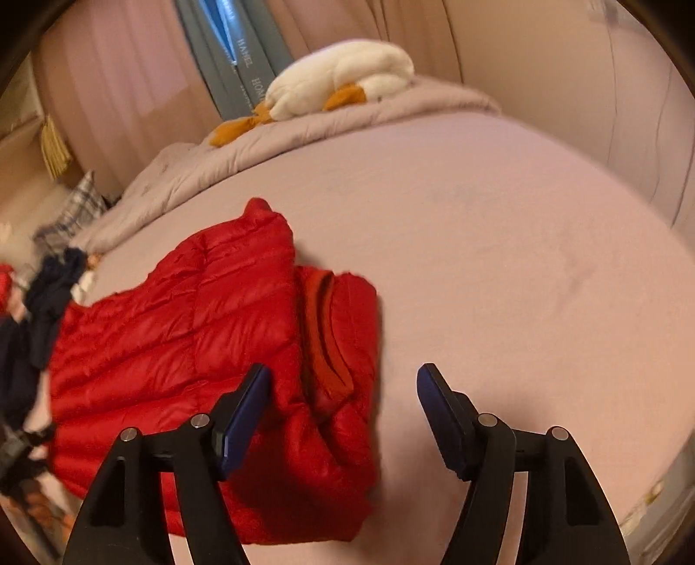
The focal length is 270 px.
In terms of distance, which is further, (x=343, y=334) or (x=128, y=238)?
(x=128, y=238)

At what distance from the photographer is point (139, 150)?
1017mm

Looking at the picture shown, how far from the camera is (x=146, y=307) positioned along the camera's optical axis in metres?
0.17

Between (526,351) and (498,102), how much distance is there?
51.38 inches

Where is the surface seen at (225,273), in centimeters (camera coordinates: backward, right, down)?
(-17.6, -8.5, -1.8)

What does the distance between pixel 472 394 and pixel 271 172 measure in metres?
0.59

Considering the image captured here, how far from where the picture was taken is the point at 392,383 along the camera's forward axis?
0.593ft

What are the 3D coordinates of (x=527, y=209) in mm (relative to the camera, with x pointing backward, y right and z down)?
(-253, 216, -107)

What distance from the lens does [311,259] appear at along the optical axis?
29.7 cm

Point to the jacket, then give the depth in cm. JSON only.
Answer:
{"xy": [173, 330], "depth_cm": 14.6}

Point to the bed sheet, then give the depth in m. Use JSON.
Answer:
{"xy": [521, 260], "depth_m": 0.212}

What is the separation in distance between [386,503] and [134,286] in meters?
0.57

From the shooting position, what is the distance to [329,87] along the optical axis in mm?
598

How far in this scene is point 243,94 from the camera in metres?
1.00

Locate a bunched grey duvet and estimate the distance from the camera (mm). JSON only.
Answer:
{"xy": [260, 152], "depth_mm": 619}

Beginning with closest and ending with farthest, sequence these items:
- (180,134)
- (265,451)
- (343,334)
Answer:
(265,451)
(343,334)
(180,134)

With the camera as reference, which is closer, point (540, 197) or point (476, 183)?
point (540, 197)

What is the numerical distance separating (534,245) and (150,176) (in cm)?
146.1

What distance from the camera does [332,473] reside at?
9.7 centimetres

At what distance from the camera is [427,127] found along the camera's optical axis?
1.653 ft
